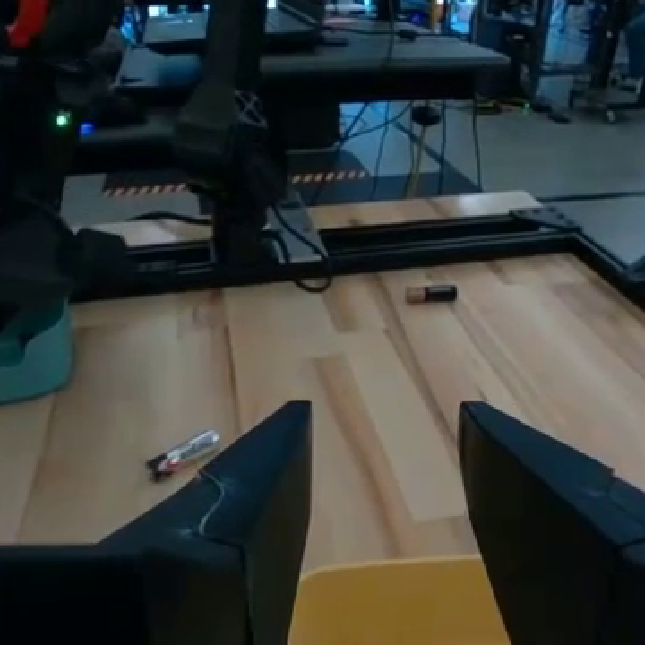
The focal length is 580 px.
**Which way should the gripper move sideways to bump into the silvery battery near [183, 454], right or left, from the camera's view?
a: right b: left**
b

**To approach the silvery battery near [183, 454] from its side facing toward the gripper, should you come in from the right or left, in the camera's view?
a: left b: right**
b

